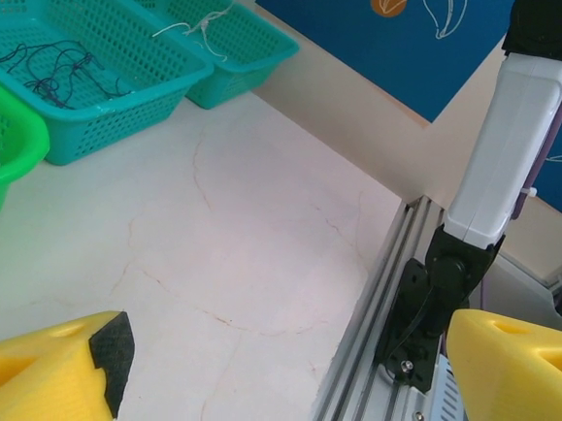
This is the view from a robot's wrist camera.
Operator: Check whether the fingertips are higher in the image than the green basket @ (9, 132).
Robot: No.
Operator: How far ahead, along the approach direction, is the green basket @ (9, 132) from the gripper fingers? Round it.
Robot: 10 inches.
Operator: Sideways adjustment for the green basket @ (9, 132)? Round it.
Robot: Left 10 inches.
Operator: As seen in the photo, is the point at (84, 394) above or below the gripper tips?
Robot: Below.
